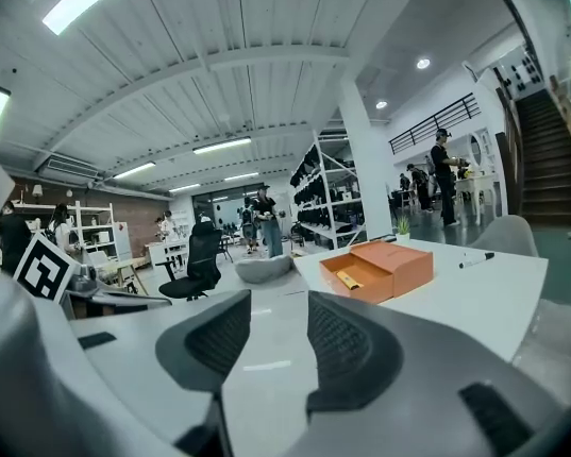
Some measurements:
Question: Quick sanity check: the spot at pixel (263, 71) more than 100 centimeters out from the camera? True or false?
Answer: True.

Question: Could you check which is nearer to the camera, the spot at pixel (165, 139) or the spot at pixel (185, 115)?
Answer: The spot at pixel (185, 115).

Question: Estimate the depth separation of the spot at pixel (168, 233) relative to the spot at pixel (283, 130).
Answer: Approx. 65 centimeters.

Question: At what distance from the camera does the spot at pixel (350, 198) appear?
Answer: Approx. 210 centimeters.

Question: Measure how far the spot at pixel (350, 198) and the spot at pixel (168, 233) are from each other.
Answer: Approx. 459 centimeters.

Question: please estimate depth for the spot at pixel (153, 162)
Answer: Approx. 287 centimeters.

